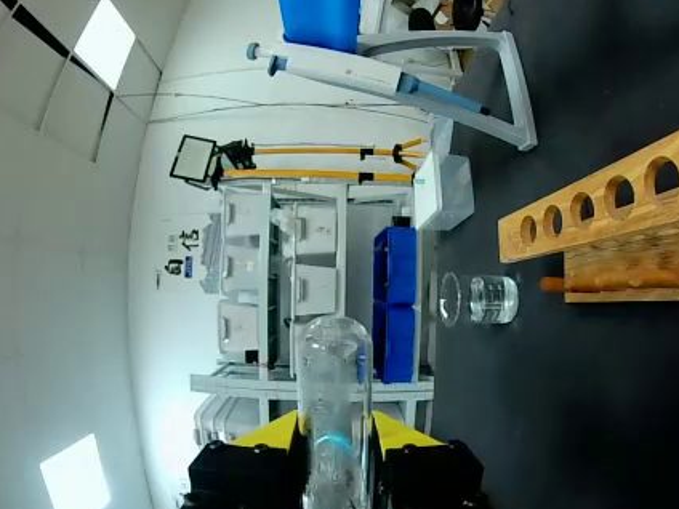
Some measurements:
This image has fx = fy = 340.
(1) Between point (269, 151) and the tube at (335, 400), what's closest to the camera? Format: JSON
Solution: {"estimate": "tube at (335, 400)"}
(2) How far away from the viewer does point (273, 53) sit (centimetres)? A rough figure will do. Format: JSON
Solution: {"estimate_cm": 27}
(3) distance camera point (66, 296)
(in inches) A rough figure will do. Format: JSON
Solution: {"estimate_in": 63}
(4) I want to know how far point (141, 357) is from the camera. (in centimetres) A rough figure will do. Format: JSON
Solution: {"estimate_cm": 226}
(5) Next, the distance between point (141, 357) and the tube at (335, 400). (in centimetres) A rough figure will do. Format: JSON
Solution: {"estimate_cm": 278}
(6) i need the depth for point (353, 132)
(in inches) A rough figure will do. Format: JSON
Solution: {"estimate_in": 96}
